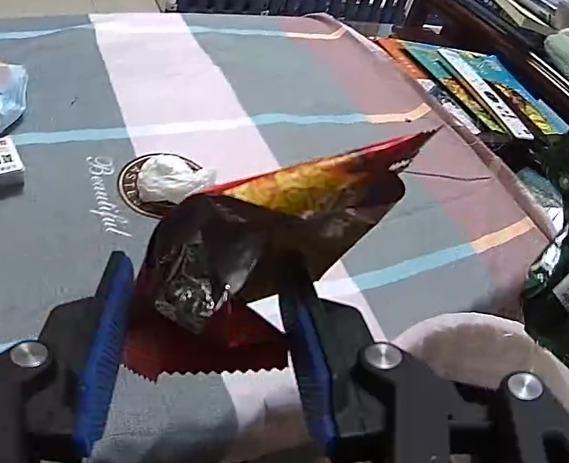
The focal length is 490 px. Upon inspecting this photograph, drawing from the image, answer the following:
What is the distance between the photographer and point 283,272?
11.3cm

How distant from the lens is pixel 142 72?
1.624 ft

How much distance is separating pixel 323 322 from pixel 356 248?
32.5 centimetres

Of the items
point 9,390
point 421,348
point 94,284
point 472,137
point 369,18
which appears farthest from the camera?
point 369,18

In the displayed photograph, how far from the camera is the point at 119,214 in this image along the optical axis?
35.7 cm

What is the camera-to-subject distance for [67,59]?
0.469 m

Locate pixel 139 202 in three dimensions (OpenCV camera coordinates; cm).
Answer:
(-11.4, -2.2, 37.1)

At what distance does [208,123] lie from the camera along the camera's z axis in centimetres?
46.8

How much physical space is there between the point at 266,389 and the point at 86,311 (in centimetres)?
23.3

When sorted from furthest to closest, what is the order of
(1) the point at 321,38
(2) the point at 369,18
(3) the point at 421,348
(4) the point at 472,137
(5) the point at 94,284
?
(2) the point at 369,18
(1) the point at 321,38
(4) the point at 472,137
(3) the point at 421,348
(5) the point at 94,284

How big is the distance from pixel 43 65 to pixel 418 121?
1.505ft

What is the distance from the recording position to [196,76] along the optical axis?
520 mm

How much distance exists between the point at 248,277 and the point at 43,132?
0.360 metres

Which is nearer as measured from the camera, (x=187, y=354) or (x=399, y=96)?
(x=187, y=354)

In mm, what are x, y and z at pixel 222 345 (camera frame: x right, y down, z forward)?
(-14, 28, 117)

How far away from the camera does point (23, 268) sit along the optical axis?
29.7 cm

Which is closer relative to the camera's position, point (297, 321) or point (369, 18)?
point (297, 321)

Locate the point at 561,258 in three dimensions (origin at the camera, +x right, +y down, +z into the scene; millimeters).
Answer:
(132, 18, 204)

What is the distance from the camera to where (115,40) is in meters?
0.523

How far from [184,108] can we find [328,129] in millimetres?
158

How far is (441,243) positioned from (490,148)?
0.723ft

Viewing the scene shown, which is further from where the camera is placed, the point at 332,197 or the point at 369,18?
the point at 369,18

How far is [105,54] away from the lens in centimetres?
50.0
